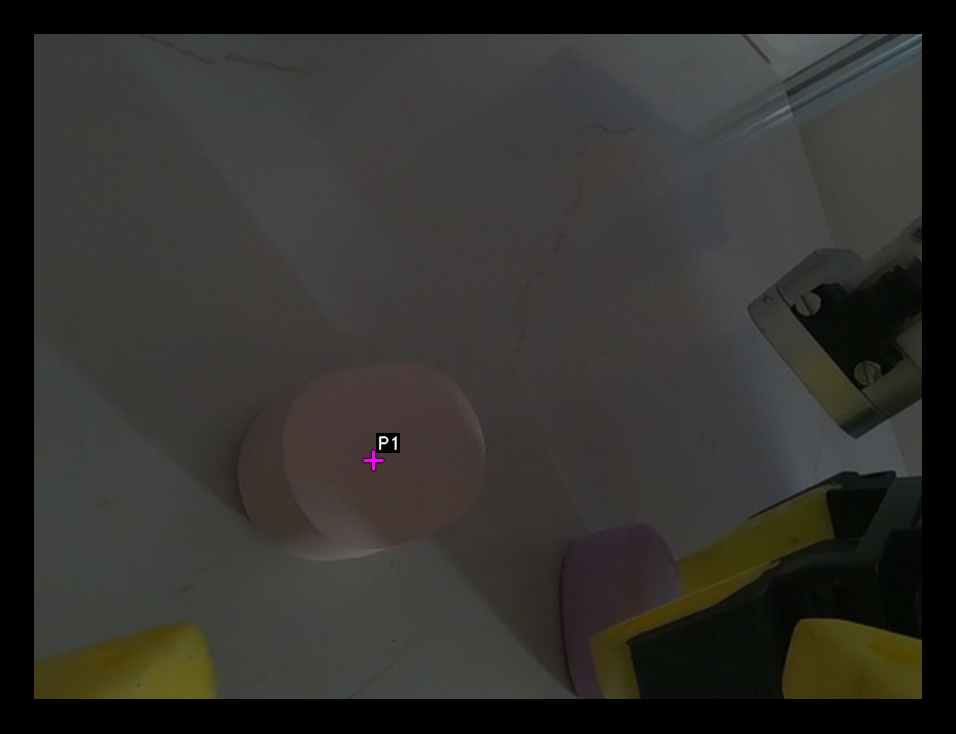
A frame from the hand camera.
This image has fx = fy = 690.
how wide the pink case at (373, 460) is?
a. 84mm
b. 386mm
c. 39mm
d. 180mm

c

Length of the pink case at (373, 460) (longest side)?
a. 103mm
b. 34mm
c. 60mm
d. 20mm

c

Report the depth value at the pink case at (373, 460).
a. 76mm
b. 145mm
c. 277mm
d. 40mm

b

